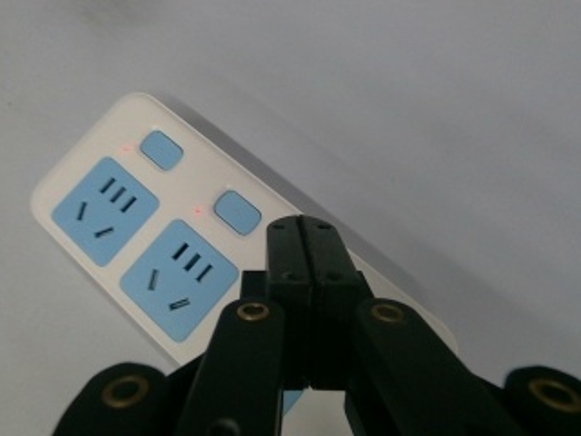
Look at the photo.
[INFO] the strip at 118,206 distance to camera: 15.0cm
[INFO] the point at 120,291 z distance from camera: 14.2cm
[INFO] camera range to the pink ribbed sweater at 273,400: pink ribbed sweater not found
